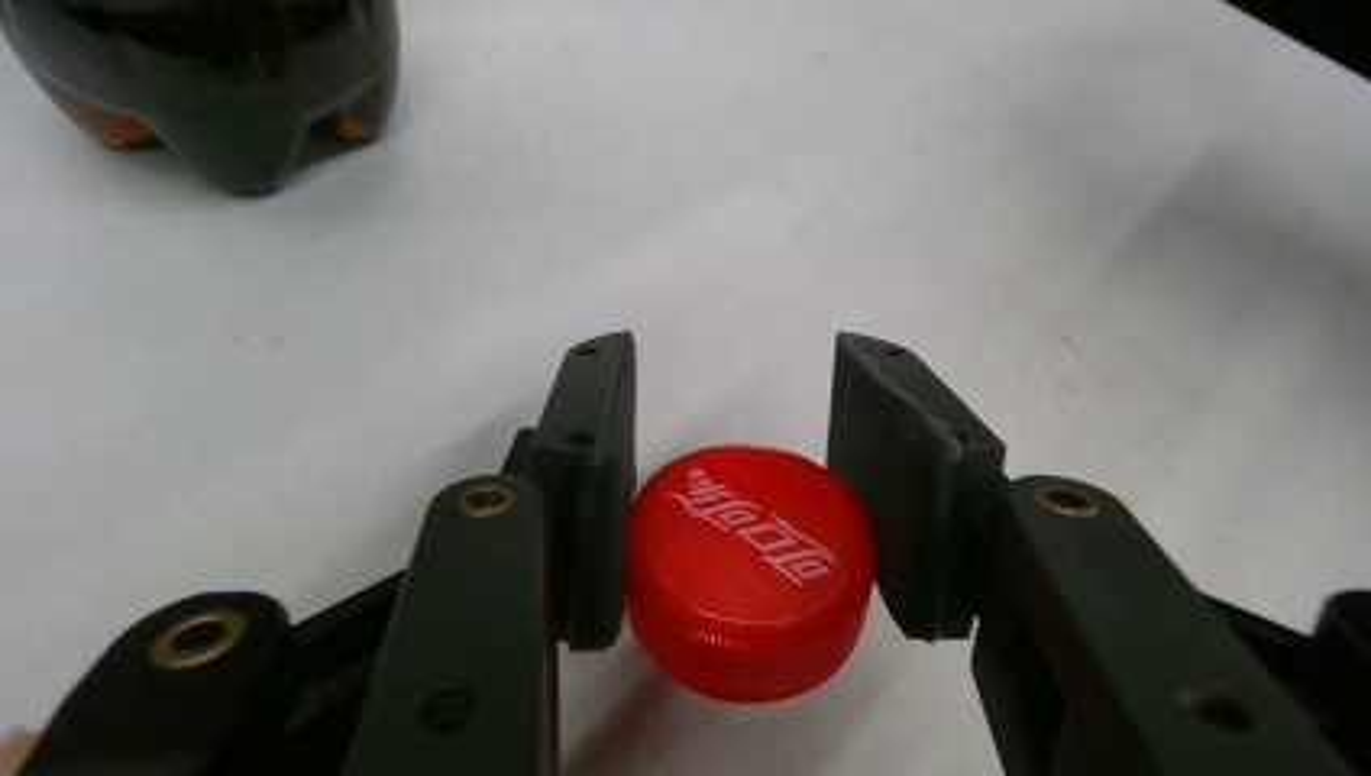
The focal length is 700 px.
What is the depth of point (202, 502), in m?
0.104
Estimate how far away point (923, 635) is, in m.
0.084
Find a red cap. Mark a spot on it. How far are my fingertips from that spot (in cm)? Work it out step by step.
Where the fingertips would meet: pixel (748, 401), depth ≈ 11.2 cm
Red cap: pixel (748, 528), depth ≈ 8.5 cm
Ahead = object depth - fingertip depth = 8.5 - 11.2 = -2.7 cm
Right of the fingertips ≈ -0.2 cm
Down from the fingertips ≈ 1.5 cm
Total distance = √(ahead² + right² + down²) = √((-2.7)² + (-0.2)² + 1.5²) = 3.1 cm
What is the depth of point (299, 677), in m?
0.062
